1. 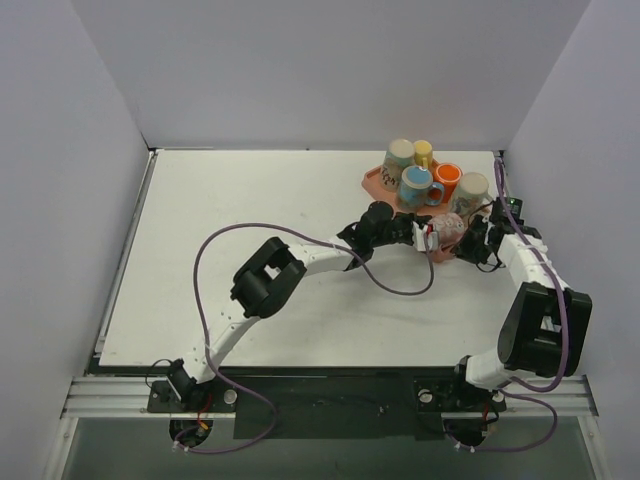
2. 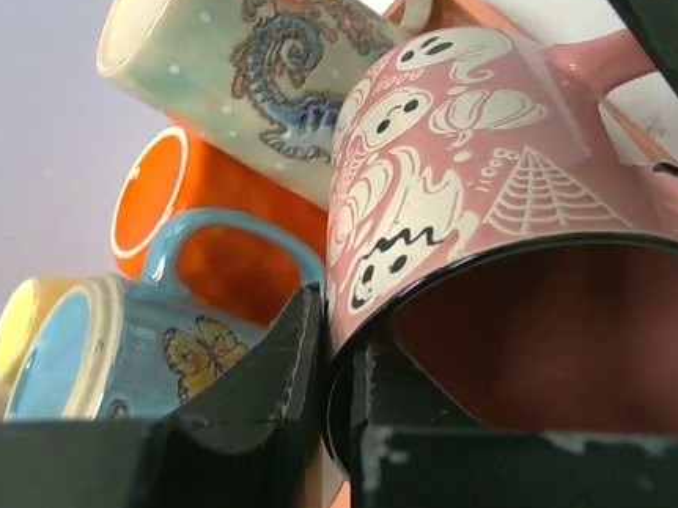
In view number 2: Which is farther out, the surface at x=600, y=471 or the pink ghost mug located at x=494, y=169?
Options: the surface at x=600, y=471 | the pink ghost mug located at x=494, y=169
the pink ghost mug located at x=494, y=169
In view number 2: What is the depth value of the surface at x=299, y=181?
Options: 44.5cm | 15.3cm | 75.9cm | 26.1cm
26.1cm
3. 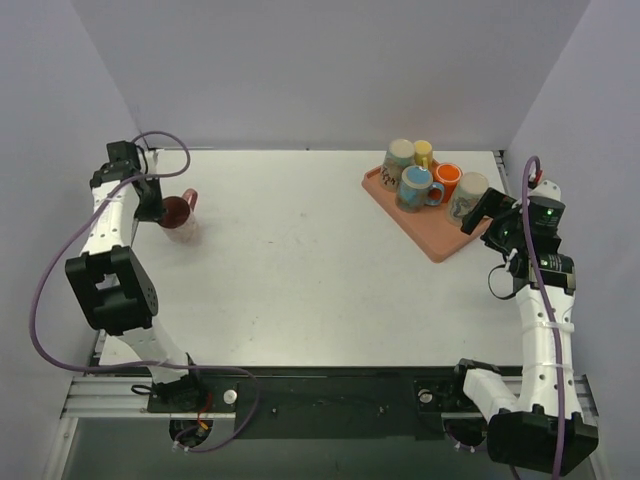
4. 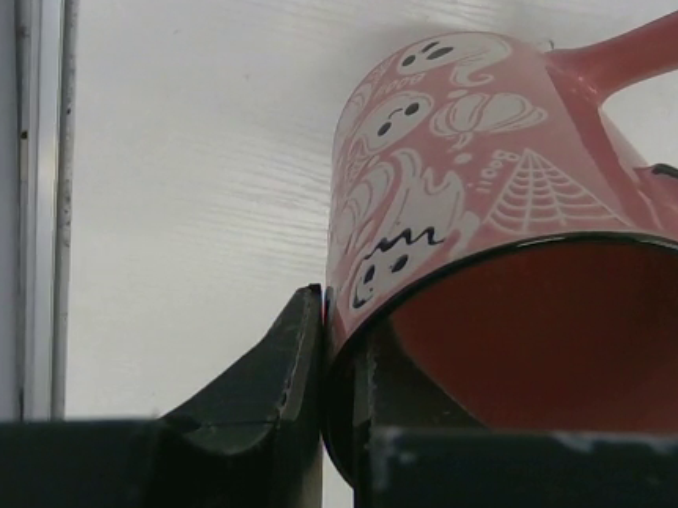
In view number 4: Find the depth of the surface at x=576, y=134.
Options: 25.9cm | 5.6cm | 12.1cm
12.1cm
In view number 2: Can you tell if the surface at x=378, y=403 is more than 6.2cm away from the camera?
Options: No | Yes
Yes
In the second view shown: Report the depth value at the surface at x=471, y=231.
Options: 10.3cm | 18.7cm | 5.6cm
10.3cm
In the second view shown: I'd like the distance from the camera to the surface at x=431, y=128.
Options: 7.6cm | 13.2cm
13.2cm
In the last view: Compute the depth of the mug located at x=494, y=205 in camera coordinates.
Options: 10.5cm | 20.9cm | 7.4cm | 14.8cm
10.5cm
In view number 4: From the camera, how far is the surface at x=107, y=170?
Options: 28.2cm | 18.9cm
28.2cm
